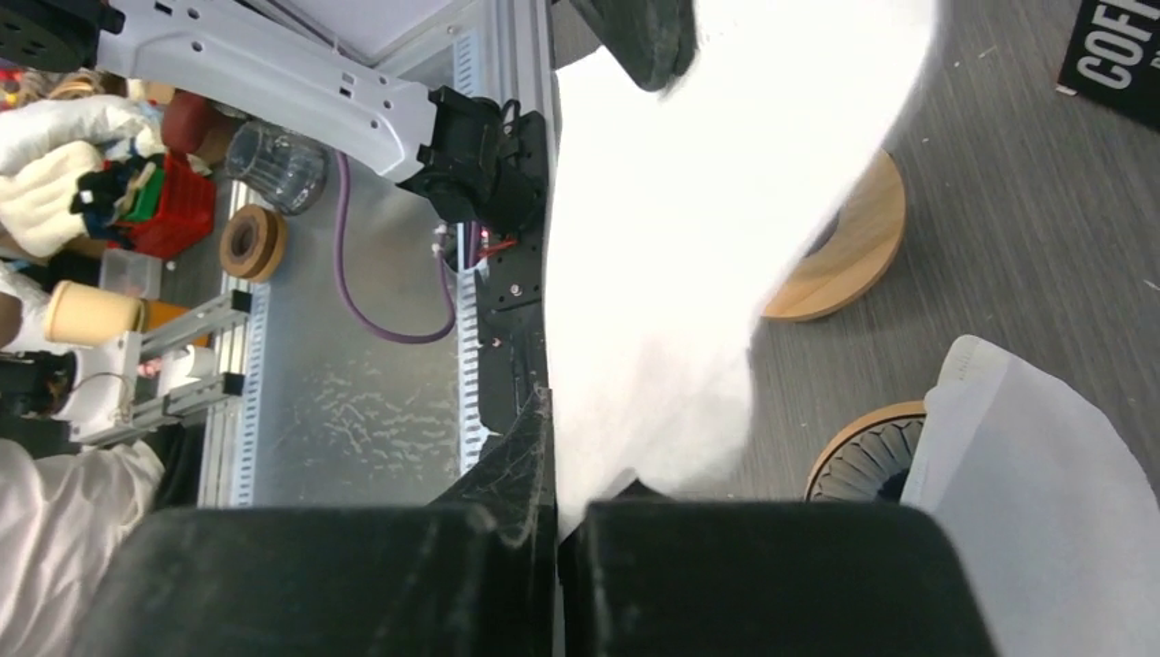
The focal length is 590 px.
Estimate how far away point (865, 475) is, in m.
0.27
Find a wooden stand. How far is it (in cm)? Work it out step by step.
Position in the image: (835, 274)
Edge pixels: (802, 321), (902, 183)
Apparent span = √((902 - 802)² + (321 - 183)²) = 170 px
True span ≈ 8.8 cm
Distance = focal length × true span / apparent span = 590 × 8.8 / 170 = 30.5 cm
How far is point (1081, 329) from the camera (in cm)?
33.3
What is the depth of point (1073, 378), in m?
0.33
